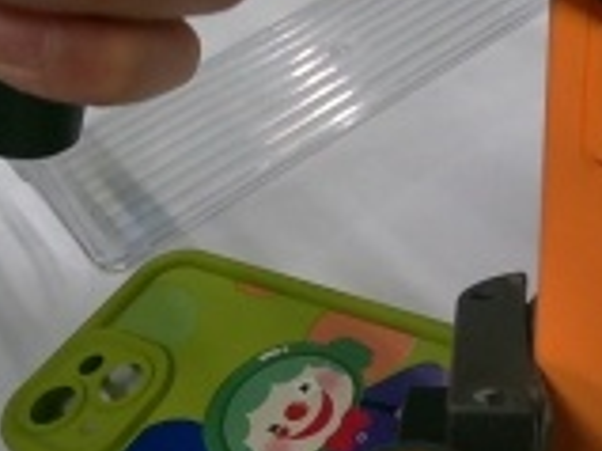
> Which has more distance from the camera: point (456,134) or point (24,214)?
Point (24,214)
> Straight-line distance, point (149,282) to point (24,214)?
Approx. 93 millimeters
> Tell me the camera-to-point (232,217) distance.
Approx. 291 millimeters
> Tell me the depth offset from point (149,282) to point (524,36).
Approx. 61 millimeters
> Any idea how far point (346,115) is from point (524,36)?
Approx. 78 millimeters
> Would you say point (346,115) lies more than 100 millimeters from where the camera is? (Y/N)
Y
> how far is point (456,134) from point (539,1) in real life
Approx. 90 millimeters
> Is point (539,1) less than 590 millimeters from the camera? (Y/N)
Y
